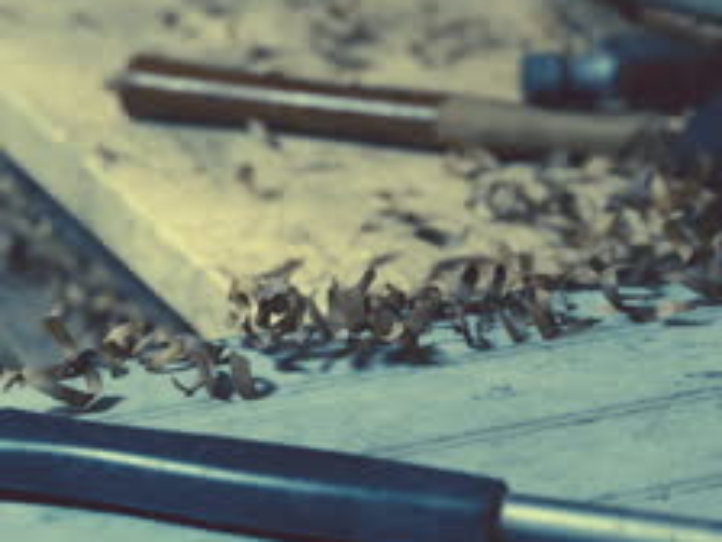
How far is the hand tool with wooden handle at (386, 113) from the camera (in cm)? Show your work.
Opposite edges: (108, 86), (660, 140)
Physical size: about 20.9 cm
Apparent size = sqrt((660 - 108)^2 + (140 - 86)^2) = 555 px
Focal length: about 3130 px
Distance = focal length * physical size / apparent size = 3130 * 20.9 / 555 = 117.9 cm
